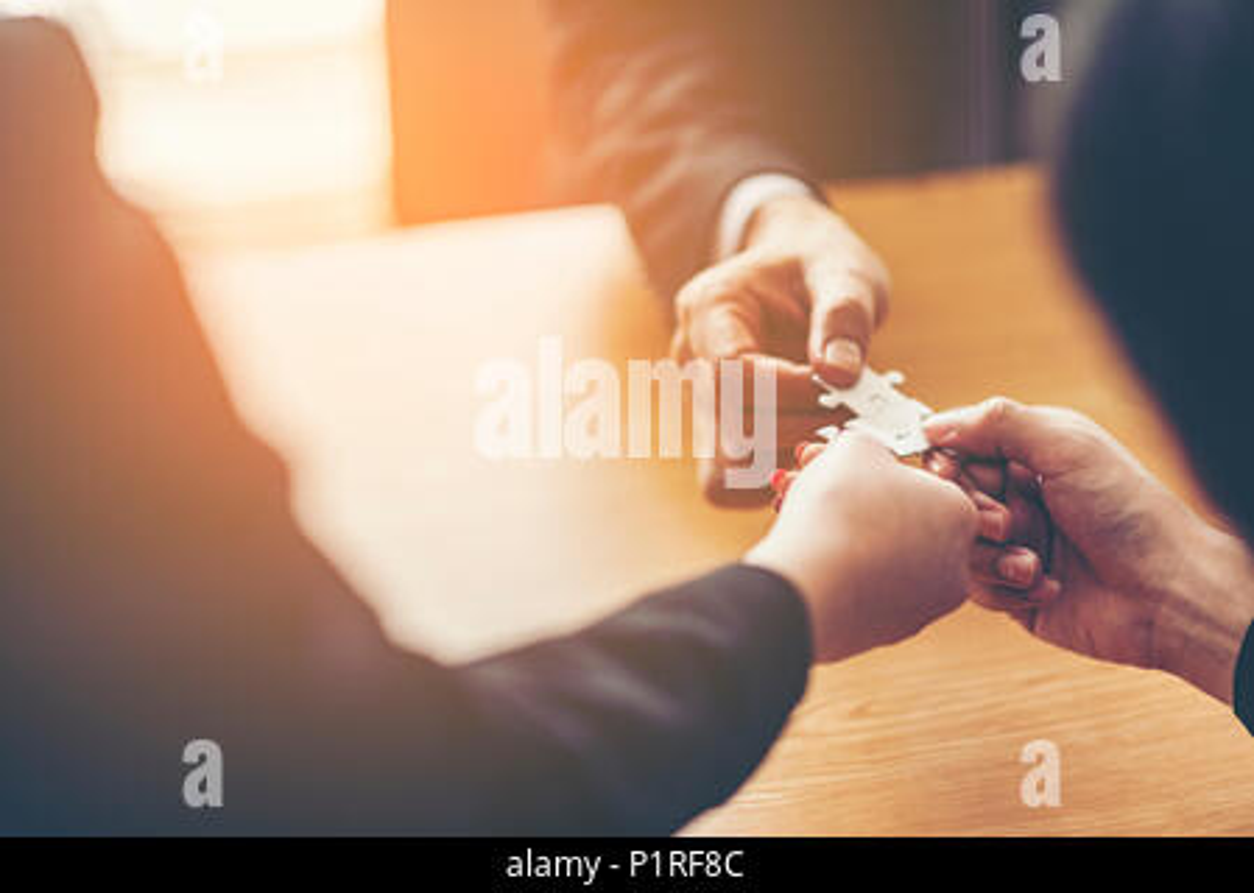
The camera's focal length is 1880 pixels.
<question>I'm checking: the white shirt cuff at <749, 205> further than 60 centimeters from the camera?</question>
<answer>yes</answer>
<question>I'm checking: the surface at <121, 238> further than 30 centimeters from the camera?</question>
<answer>yes</answer>
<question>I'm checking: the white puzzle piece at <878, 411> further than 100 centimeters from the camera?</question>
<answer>no</answer>
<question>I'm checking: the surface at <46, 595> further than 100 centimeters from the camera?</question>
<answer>no</answer>
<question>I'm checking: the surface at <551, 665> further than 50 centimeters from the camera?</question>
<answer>yes</answer>
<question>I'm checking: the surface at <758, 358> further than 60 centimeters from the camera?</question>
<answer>yes</answer>
